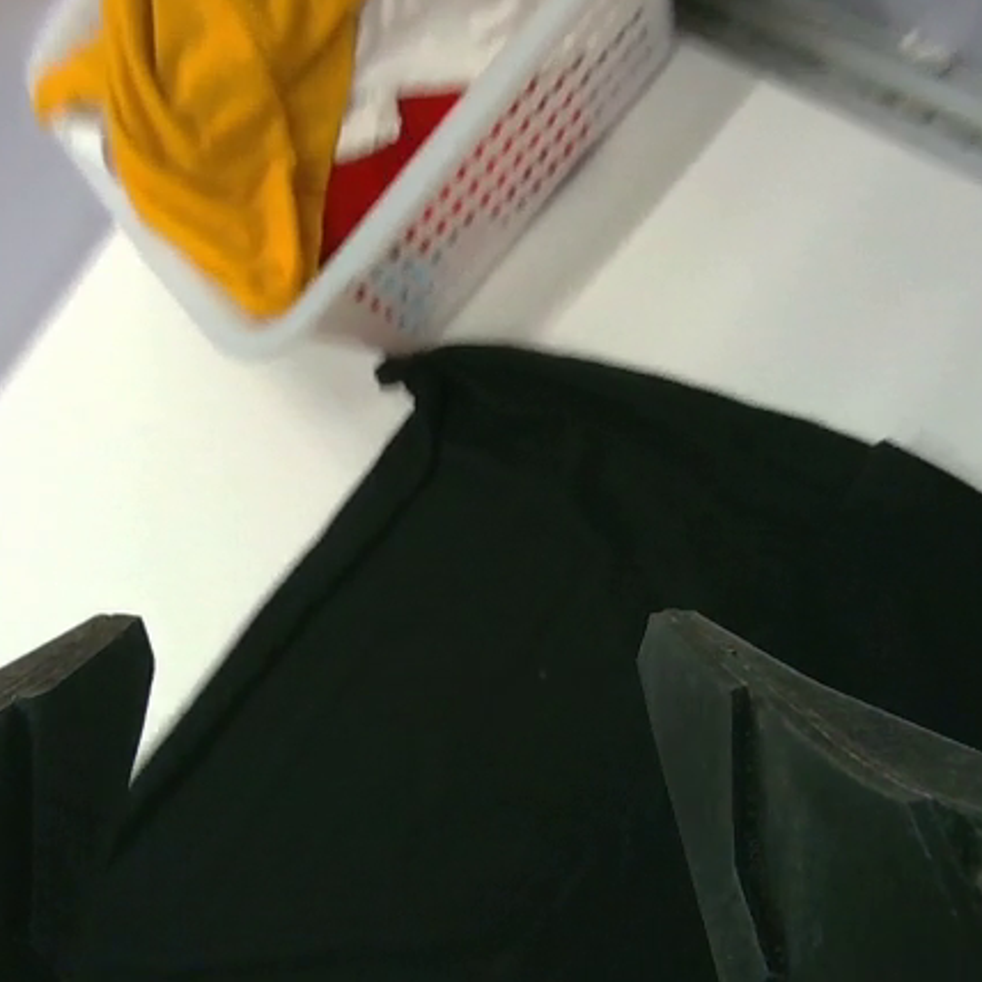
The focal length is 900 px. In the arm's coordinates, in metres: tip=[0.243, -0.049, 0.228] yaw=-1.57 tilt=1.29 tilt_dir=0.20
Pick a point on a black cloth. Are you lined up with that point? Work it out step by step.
Black cloth: at (402, 845)
Spot straight below the gripper: (758, 743)
Gap right in the picture ≈ -0.150 m
Gap up in the picture ≈ -0.031 m
Picture right, in the arm's axes = (cos(yaw), sin(yaw)) = (cos(-1.57), sin(-1.57)) = (0.001, -1.000)
Picture up, in the arm's axes = (-sin(yaw), cos(yaw)) = (1.000, 0.001)
Move = gap right × picture right + gap up × picture up = -0.150 × (0.001, -1.000) + (-0.031) × (1.000, 0.001) = (-0.031, 0.150) m
Goal = tip + move = (0.243, -0.049) + (-0.031, 0.150) = (0.212, 0.101) m
Length of the move = √((-0.031)² + 0.150²) = 0.153 m
Lined up (within 0.02 m)? 0.153 ≥ 0.02, so no
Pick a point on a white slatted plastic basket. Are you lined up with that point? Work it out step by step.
White slatted plastic basket: at (590, 51)
Spot straight below the gripper: (758, 743)
Gap right in the picture ≈ -0.012 m
Gap up in the picture ≈ 0.264 m
Picture right, in the arm's axes = (cos(yaw), sin(yaw)) = (cos(-1.57), sin(-1.57)) = (0.001, -1.000)
Picture up, in the arm's axes = (-sin(yaw), cos(yaw)) = (1.000, 0.001)
Move = gap right × picture right + gap up × picture up = -0.012 × (0.001, -1.000) + 0.264 × (1.000, 0.001) = (0.264, 0.012) m
Goal = tip + move = (0.243, -0.049) + (0.264, 0.012) = (0.507, -0.037) m
Length of the move = √(0.264² + 0.012²) = 0.264 m
Lined up (within 0.02 m)? 0.264 ≥ 0.02, so no
